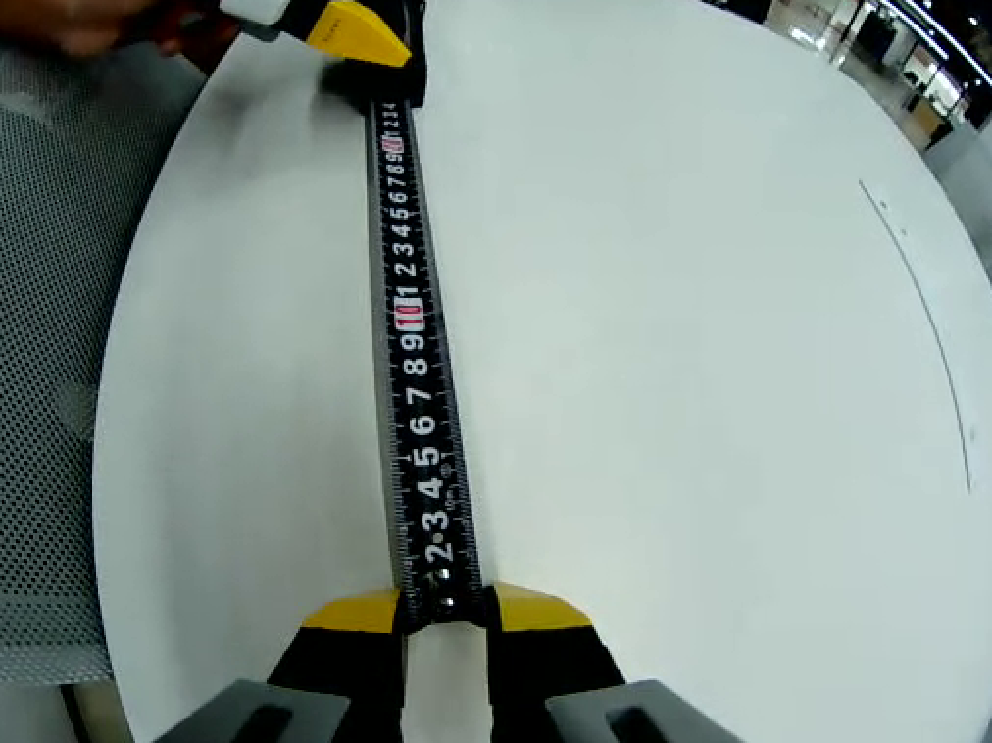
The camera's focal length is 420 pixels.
gripper opening for the tape measure (centimeters): 2.4
